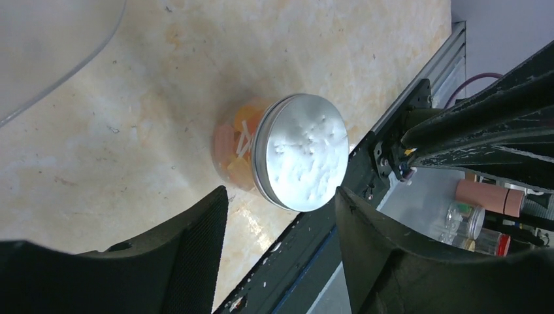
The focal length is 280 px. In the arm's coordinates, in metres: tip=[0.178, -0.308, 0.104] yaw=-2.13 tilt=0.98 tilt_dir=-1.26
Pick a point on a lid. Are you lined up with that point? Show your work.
Lid: pixel (300, 137)
Where the gripper would land, going straight down: (196, 166)
Gap right in the image ≈ 0.038 m
Gap up in the image ≈ 0.025 m
Image right, in the arm's axes = (cos(yaw), sin(yaw)) = (cos(-2.13), sin(-2.13)) = (-0.531, -0.848)
Image up, in the arm's axes = (-sin(yaw), cos(yaw)) = (0.848, -0.531)
Move = gap right * image right + gap up * image up = 0.038 * (-0.531, -0.848) + 0.025 * (0.848, -0.531) = (0.001, -0.045) m
Goal = tip + move = (0.178, -0.308) + (0.001, -0.045) = (0.179, -0.353) m
Distance to move = sqrt(0.001^2 + (-0.045)^2) = 0.045 m
Lined up (within 0.02 m)? 0.045 >= 0.02, so no
